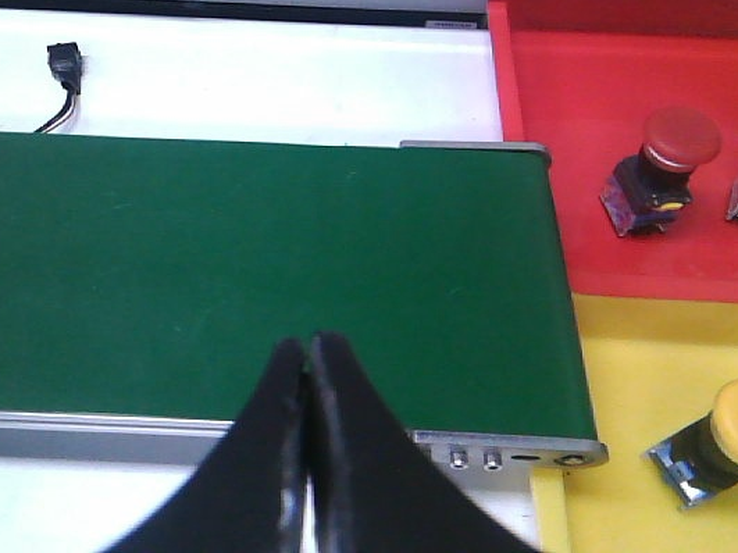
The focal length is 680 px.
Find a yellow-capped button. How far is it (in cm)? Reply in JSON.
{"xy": [733, 421], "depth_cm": 27.1}
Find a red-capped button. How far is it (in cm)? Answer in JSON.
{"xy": [683, 139], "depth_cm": 34.9}
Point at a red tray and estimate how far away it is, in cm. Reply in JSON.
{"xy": [594, 56], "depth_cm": 48.8}
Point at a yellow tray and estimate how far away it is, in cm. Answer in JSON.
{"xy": [659, 357], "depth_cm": 36.2}
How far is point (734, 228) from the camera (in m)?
0.407
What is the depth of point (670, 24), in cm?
48.7
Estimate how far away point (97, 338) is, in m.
0.300
